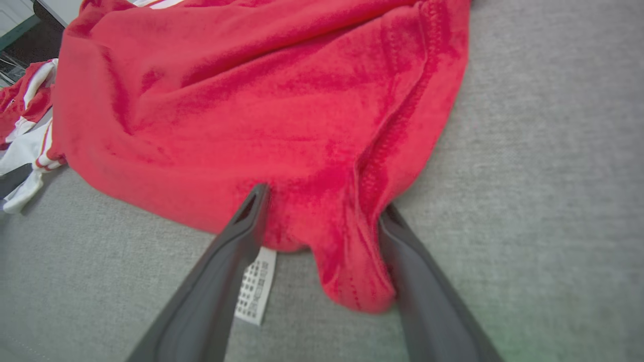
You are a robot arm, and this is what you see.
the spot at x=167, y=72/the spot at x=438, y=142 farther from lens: the spot at x=167, y=72
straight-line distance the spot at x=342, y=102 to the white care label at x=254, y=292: 9.9 cm
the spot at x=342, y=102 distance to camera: 12.4 cm
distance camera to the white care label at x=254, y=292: 10.7 cm
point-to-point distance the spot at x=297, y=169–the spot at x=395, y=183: 4.5 cm
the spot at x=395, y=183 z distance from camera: 9.5 cm
